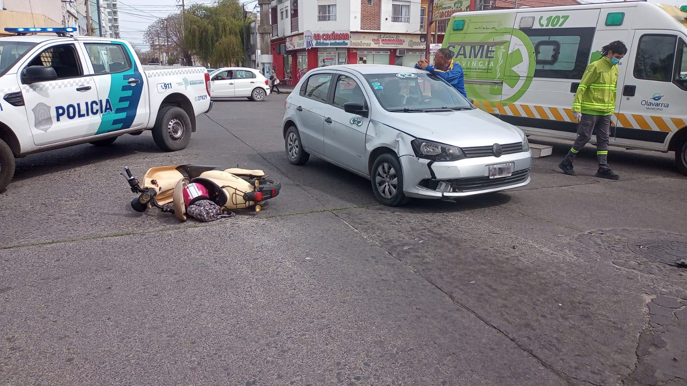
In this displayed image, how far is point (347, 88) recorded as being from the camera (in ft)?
24.0

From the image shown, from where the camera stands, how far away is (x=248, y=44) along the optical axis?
192ft

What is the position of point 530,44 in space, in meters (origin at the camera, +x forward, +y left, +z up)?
(10.12, -3.54, 2.81)

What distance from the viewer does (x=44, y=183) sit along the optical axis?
7398 mm

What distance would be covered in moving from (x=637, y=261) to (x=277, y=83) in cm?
2793

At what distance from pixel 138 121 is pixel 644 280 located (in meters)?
7.60

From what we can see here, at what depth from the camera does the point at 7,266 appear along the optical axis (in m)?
4.50

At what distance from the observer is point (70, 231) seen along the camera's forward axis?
17.8 feet

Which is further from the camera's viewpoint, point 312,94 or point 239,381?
point 312,94

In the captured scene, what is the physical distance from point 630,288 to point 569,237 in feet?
4.00

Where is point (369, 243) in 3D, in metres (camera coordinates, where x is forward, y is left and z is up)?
(5.14, -0.25, -0.48)

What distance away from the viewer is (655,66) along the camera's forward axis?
855 centimetres

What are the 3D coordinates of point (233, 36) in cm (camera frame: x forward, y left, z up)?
(5153, 1063, 1510)

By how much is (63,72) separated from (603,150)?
26.5 feet

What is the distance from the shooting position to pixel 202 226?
562 cm

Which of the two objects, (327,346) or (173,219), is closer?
(327,346)

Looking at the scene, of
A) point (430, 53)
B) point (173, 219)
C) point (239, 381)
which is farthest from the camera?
point (430, 53)

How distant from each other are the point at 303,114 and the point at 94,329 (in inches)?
202

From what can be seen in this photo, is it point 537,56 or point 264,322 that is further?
point 537,56

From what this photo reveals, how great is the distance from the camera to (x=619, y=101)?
8.97 metres

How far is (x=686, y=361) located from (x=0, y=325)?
4.34 m

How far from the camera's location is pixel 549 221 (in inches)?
233

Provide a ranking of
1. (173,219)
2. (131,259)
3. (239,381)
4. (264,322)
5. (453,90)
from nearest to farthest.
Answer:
1. (239,381)
2. (264,322)
3. (131,259)
4. (173,219)
5. (453,90)
